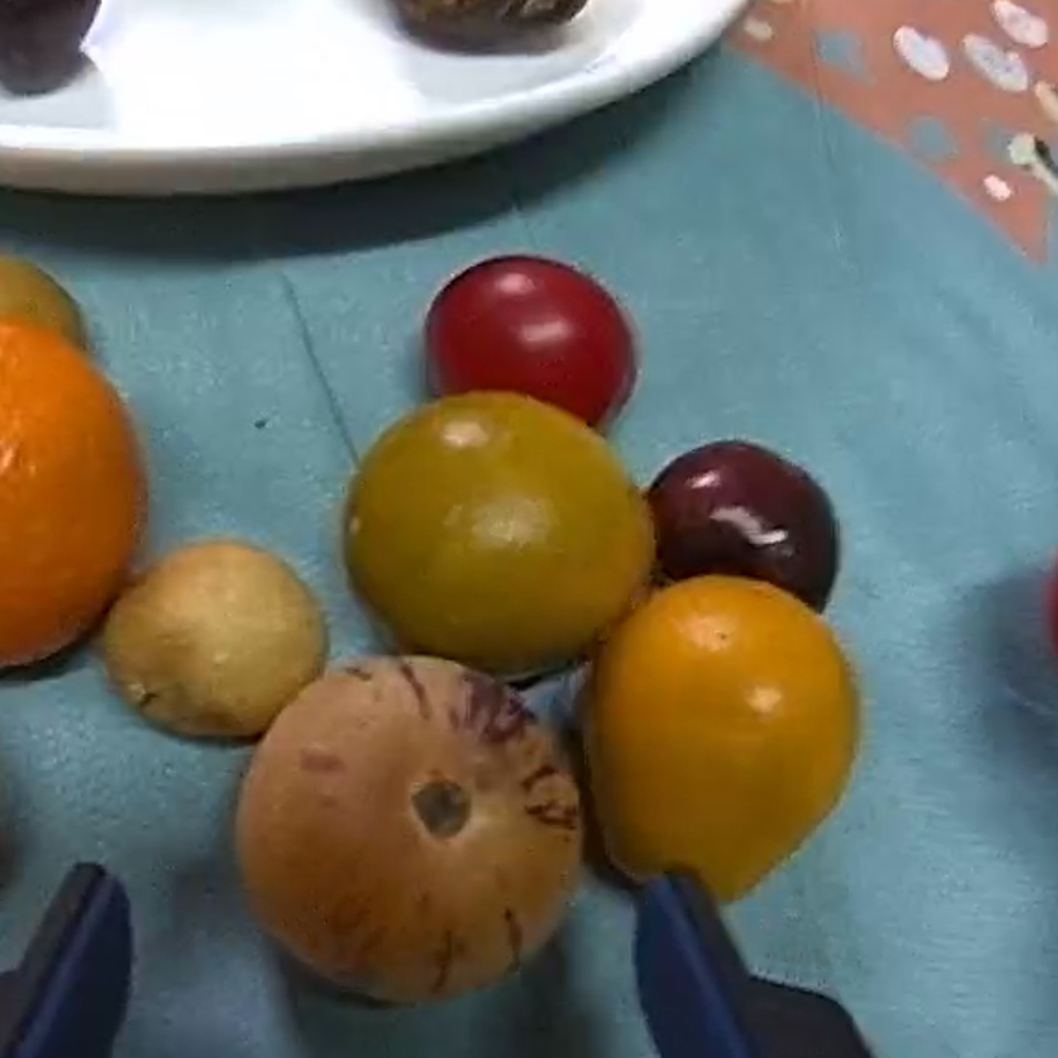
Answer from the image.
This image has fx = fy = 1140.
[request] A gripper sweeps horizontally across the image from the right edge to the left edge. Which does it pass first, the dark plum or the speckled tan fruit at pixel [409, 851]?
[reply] The dark plum.
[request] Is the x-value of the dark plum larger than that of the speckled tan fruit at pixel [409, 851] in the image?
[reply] Yes.
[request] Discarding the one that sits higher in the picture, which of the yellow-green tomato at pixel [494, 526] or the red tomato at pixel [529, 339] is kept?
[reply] The yellow-green tomato.
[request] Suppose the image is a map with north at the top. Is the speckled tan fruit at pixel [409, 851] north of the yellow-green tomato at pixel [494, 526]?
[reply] No.
